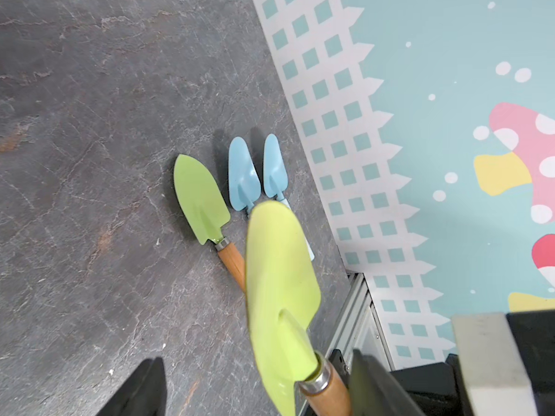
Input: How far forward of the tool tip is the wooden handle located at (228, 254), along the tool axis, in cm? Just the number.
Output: 24.4
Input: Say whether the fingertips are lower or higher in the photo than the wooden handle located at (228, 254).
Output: lower
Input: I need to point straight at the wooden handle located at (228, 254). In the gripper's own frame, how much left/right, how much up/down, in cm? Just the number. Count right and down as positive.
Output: -2.9, 13.4
